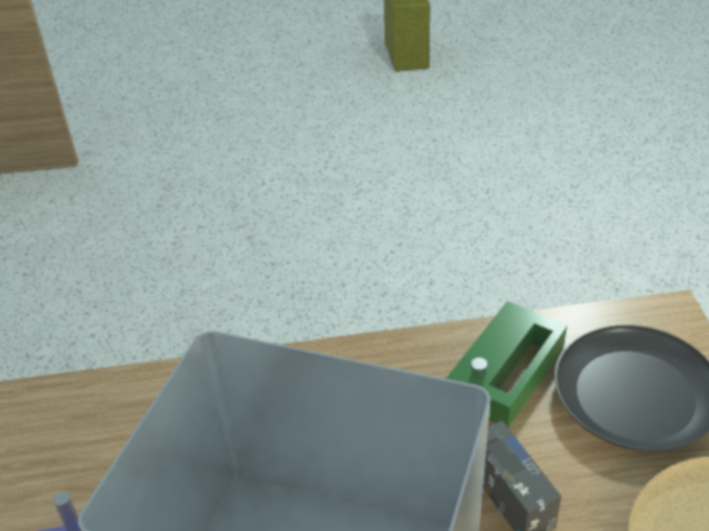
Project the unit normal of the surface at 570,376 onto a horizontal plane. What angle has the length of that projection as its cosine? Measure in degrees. 67°.
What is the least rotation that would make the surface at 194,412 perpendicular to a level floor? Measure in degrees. 0°.
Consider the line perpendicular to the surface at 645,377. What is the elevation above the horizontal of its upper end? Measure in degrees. 90°.
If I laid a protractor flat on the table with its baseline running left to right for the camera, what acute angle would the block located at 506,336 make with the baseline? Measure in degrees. 56°.
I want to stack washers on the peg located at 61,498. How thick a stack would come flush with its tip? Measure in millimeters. 69 millimetres.
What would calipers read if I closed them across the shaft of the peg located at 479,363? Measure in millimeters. 19 millimetres.
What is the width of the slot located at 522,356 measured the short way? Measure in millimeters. 30 millimetres.
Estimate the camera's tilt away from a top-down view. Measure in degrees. 50°.
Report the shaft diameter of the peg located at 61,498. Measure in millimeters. 17 millimetres.
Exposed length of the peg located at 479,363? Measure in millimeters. 21 millimetres.
